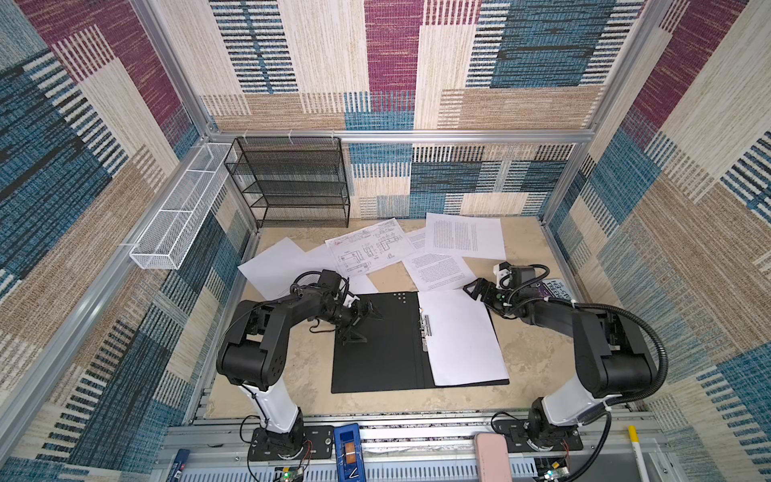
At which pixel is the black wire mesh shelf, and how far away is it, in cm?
(286, 182), 112.8 cm
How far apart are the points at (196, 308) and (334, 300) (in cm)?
43.9
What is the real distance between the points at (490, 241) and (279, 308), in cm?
86.5
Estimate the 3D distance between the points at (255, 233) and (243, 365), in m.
0.87
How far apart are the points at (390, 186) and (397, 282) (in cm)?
36.8
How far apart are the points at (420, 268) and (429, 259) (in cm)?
5.6
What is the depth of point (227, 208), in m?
1.08
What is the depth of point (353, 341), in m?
0.89
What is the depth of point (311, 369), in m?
0.87
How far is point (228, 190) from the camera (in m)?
1.09
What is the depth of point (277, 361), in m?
0.50
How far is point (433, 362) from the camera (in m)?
0.87
